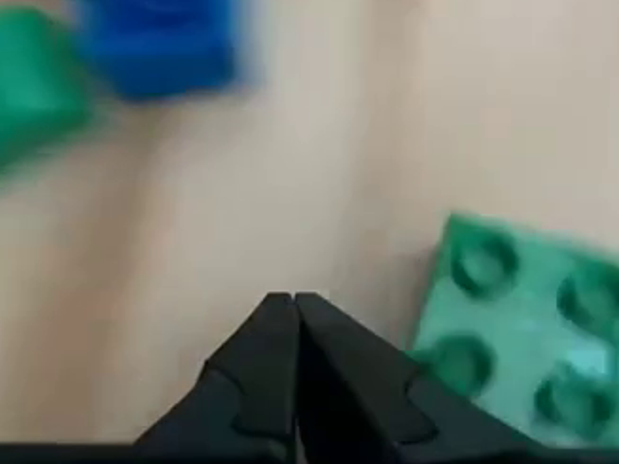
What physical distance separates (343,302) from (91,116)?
6.9cm

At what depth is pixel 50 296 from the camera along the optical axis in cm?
12.0

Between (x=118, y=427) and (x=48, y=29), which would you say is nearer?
(x=118, y=427)

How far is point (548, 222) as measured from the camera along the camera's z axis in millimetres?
113

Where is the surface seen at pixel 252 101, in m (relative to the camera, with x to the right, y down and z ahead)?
(-0.012, -0.028, 0.128)

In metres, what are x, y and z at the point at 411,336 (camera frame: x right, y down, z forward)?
(0.018, 0.018, 0.111)

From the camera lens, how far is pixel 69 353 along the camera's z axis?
0.381 ft

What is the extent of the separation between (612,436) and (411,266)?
40mm

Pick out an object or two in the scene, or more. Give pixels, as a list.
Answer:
- flat green block (618,341)

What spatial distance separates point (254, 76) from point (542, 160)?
5.9cm

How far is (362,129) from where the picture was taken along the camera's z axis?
0.401 ft

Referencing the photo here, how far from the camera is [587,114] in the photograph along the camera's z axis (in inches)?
4.66

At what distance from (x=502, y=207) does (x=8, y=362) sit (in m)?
0.099

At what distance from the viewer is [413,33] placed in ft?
0.416

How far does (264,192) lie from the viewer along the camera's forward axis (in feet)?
0.398

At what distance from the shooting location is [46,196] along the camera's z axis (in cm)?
12.7
